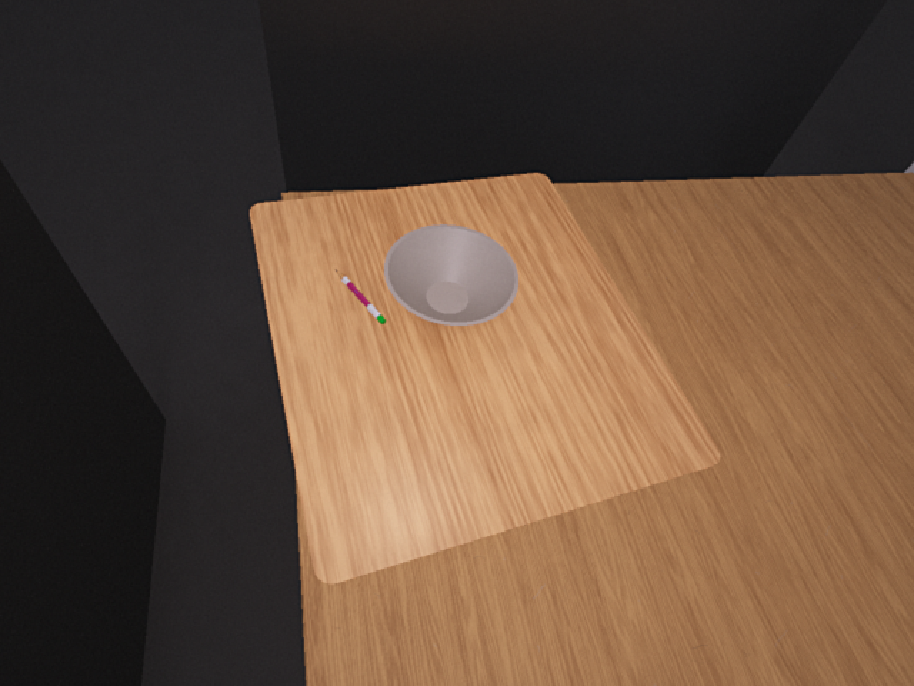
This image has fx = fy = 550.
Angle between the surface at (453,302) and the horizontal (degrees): 0°
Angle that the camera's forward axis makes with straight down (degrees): 36°
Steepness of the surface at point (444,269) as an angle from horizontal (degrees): 42°
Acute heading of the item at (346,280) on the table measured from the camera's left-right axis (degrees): 49°
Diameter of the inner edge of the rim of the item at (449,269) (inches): 6 in
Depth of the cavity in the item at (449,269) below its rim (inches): 2 in
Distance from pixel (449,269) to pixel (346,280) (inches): 5 in
